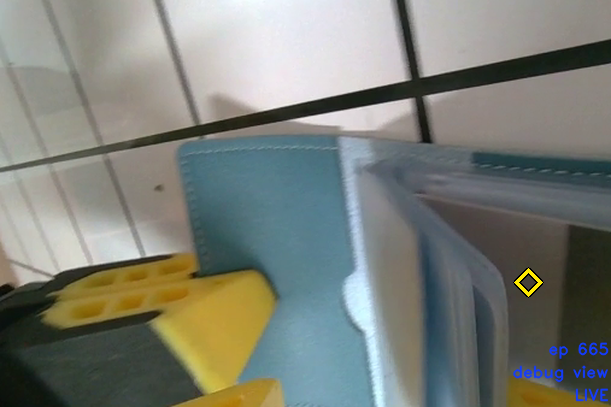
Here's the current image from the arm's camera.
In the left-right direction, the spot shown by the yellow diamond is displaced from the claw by 29 mm to the right.
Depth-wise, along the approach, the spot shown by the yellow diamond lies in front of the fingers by 11 mm.
